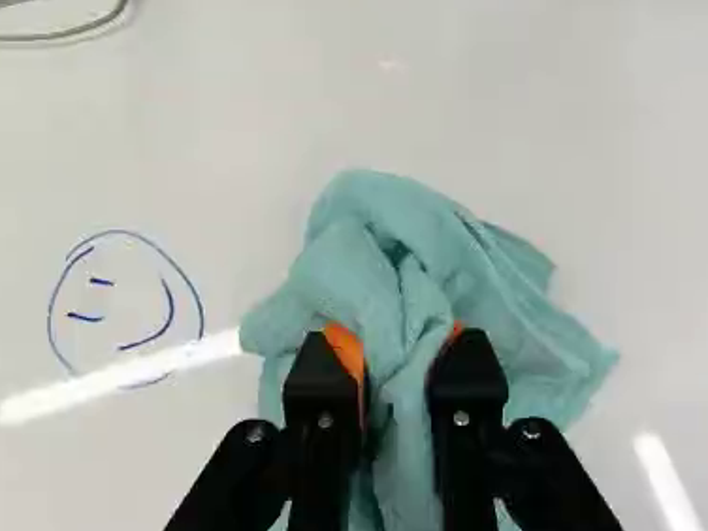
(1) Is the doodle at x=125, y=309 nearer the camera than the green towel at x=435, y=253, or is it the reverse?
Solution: green towel
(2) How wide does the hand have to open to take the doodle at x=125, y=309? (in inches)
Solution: 3.2
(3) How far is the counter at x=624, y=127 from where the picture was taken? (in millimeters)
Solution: 303
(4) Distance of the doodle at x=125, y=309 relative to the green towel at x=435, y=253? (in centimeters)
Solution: 20.9
